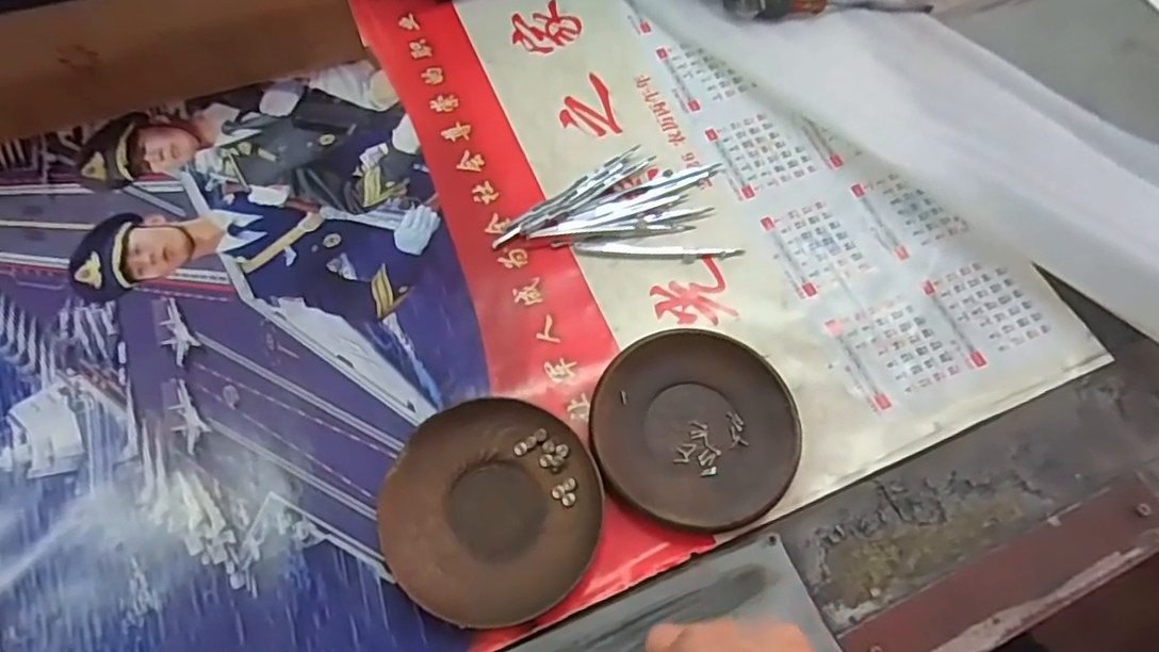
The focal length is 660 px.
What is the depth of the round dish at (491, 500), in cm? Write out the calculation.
Edges: (488, 397), (488, 629)
Physical size: about 12.6 cm
Size in pixels = 629 - 397 = 232 px
Distance from the camera = focal length * physical size / size in pixels = 660 * 12.6 / 232 = 35.8 cm
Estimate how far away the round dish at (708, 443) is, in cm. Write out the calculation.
Edges: (589, 429), (802, 429)
Physical size: about 12.1 cm
Size in pixels = 802 - 589 = 213 px
Distance from the camera = focal length * physical size / size in pixels = 660 * 12.1 / 213 = 37.5 cm
